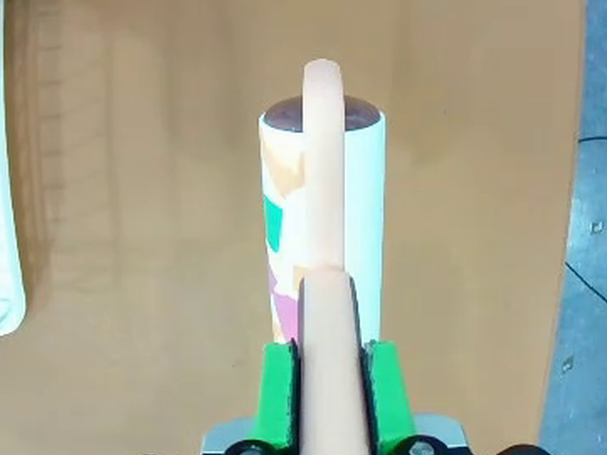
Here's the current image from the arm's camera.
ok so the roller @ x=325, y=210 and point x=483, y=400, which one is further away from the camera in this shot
point x=483, y=400
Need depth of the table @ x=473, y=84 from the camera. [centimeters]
36.5
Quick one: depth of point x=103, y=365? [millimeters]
450
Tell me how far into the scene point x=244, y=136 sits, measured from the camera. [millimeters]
393
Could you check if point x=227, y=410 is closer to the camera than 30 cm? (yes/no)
No.
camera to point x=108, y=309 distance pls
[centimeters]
43.8
